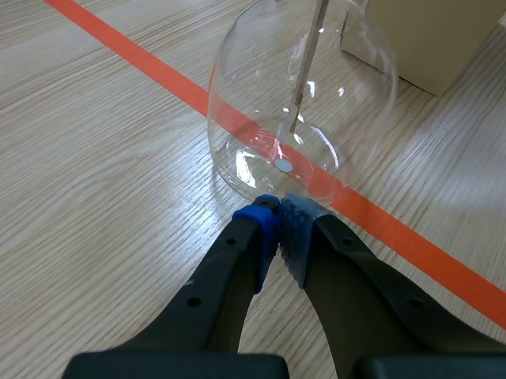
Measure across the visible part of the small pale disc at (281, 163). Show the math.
Actual size ≈ 1.4 cm
Opposite edges: (276, 158), (290, 172)
Size in the image = √((290 − 276)² + (172 − 158)²) = 20 px
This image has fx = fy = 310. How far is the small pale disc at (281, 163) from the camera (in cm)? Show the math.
Depth = focal length × actual size / size in the image = 310 × 1.4 / 20 = 21.7 cm
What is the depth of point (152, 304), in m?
0.148
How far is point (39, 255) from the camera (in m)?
0.156
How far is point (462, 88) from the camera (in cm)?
26.4
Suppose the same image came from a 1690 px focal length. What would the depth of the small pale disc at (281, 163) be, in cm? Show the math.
Depth = focal length × actual size / size in the image = 1690 × 1.4 / 20 = 118.3 cm
